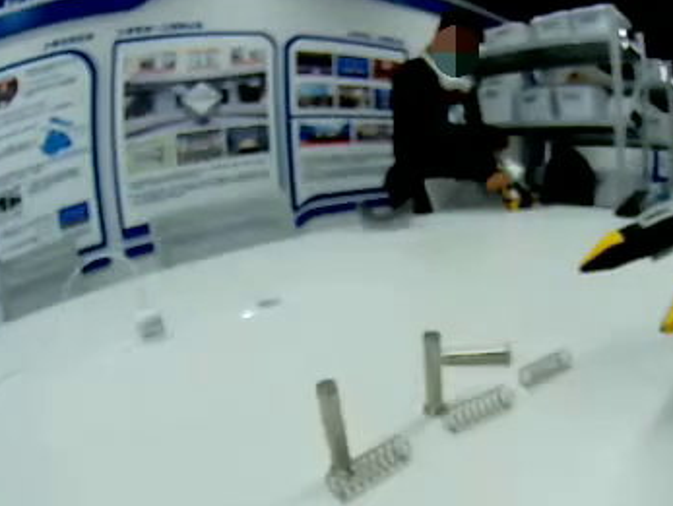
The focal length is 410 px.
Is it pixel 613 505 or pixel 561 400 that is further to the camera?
pixel 561 400

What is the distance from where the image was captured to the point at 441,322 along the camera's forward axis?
42.2 cm

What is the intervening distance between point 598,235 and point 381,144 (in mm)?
2054

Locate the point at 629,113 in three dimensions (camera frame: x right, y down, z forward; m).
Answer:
(1.889, -1.075, 2.187)

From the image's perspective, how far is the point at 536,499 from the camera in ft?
0.53

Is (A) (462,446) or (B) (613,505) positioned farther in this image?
(A) (462,446)

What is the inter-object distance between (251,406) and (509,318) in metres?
0.28

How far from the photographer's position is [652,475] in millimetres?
150

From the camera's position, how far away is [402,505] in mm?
180

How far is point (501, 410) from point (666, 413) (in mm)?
123

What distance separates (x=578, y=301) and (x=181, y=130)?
83.80 inches

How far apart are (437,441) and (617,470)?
4.46 inches

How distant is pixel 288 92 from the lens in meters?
2.37

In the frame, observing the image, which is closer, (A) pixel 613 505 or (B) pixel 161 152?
(A) pixel 613 505

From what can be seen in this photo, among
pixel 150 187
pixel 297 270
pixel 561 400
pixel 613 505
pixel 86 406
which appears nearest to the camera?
pixel 613 505

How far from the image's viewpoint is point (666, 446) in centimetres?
16.8

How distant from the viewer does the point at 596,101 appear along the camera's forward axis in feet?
6.77

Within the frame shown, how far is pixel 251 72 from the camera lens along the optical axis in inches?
87.53

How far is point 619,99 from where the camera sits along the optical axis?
176.5cm

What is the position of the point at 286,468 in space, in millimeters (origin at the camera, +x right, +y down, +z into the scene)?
(-36, 127, 224)

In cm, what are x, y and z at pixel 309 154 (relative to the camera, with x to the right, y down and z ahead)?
(-18.3, -61.1, 250.4)

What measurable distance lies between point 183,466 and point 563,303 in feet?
1.42

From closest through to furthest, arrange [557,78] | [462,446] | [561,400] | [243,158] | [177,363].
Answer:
[462,446], [561,400], [177,363], [243,158], [557,78]
